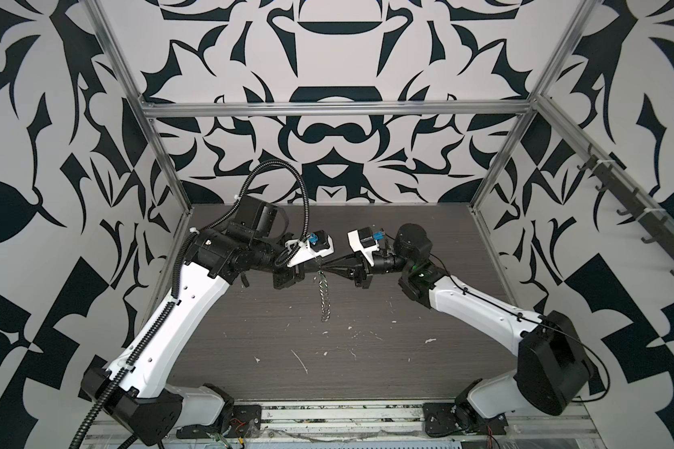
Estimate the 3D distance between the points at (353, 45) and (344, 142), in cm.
30.5
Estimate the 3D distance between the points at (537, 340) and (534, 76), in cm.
82.0
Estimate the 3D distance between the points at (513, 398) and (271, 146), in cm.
95.2
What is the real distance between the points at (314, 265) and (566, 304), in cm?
66.5
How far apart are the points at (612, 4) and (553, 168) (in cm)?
38.8
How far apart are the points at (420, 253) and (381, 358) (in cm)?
41.5
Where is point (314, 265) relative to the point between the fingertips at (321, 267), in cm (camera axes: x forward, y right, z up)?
-2.8, -1.5, 0.6
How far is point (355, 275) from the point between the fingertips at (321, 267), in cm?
7.7
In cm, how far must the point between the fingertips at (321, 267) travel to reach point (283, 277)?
10.8
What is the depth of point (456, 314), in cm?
56.7
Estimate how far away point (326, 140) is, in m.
1.053
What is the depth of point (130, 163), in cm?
91.6
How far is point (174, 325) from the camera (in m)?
0.414
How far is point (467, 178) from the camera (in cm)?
119.0
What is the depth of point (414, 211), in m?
1.264
